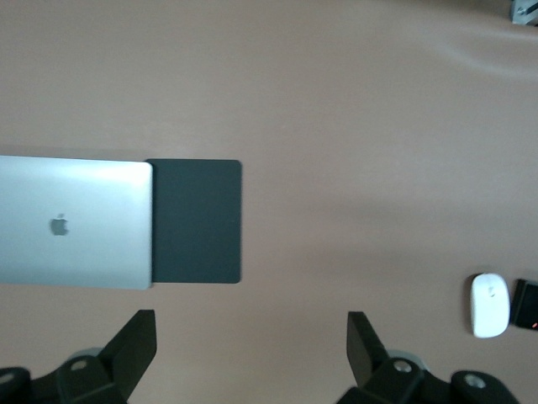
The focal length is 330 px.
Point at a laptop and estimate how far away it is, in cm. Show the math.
Pixel: (76, 216)
Edges: (72, 285), (78, 159)
Size in pixels = √((78 − 72)² + (285 − 159)²) = 126 px
Actual size ≈ 21.1 cm
Distance from the camera = focal length × actual size / size in pixels = 330 × 21.1 / 126 = 55.3 cm
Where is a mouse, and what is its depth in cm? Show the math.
Pixel: (490, 296)
Edges: (490, 273), (490, 337)
Size in pixels = 337 − 273 = 64 px
Actual size ≈ 10.9 cm
Distance from the camera = focal length × actual size / size in pixels = 330 × 10.9 / 64 = 56.2 cm
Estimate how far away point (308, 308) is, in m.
0.56
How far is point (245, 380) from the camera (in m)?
0.57
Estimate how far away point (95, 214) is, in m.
0.53
